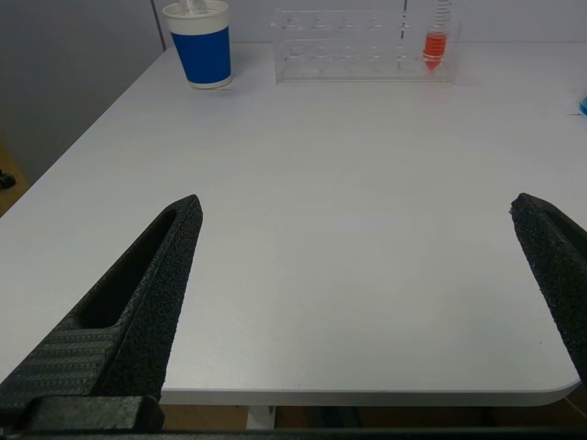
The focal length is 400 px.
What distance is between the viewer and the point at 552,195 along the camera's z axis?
318 millimetres

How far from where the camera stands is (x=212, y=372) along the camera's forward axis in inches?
8.84

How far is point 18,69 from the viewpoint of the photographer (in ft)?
2.616

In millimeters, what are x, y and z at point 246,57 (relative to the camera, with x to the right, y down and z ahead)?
(-72, -252, 616)

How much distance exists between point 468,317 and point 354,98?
12.96 inches

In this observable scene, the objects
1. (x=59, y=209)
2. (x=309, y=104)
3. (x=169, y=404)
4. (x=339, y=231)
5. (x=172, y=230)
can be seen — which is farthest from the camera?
(x=309, y=104)

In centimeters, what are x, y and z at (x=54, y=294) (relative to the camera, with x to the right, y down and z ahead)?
(-15.9, 5.0, 27.6)

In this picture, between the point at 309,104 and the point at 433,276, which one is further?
the point at 309,104

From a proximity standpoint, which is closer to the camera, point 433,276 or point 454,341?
point 454,341

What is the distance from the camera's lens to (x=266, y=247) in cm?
29.5

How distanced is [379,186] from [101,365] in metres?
0.299

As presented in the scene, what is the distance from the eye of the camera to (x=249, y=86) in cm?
53.2

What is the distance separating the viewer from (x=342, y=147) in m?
0.396

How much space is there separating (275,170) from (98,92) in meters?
0.604

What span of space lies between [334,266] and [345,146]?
163mm

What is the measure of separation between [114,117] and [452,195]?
38.8 centimetres

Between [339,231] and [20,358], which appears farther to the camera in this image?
[339,231]

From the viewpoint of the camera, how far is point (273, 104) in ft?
1.589

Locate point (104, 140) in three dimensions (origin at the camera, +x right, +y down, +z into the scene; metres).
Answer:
(-0.199, -0.085, 0.435)

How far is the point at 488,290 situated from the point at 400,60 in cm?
36.9

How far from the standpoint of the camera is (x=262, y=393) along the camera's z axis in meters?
0.215

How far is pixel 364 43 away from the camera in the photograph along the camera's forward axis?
506 mm

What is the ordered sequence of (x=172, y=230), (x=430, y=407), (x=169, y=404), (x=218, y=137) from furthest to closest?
1. (x=218, y=137)
2. (x=169, y=404)
3. (x=430, y=407)
4. (x=172, y=230)
